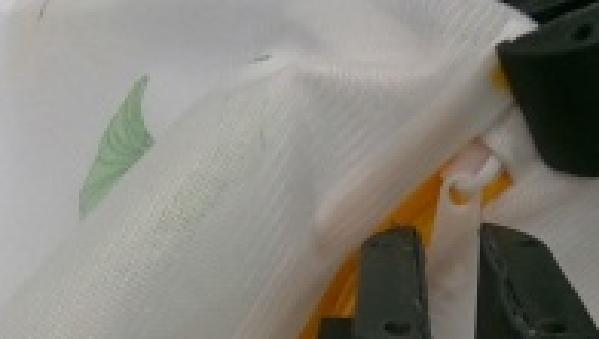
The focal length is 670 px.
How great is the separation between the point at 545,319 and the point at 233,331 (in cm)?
4.4

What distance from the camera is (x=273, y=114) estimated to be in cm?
9.5

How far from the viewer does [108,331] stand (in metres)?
0.086

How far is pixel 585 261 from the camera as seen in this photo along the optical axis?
0.105 metres

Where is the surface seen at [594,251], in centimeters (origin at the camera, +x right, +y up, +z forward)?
(4.9, -1.3, 10.4)

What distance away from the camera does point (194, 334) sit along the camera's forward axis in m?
0.089

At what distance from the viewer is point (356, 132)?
9.4cm

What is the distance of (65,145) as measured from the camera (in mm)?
214

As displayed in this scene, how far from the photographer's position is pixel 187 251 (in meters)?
0.090

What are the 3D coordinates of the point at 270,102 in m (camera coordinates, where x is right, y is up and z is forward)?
(-0.004, 0.009, 0.096)

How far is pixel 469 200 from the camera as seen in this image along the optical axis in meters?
0.098

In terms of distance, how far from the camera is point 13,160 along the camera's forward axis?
8.36 inches

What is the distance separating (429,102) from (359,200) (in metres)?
0.017

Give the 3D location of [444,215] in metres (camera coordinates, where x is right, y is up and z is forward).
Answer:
(0.022, -0.007, 0.098)

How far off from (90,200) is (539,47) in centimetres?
14.6

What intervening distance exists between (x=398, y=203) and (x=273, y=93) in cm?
2.4
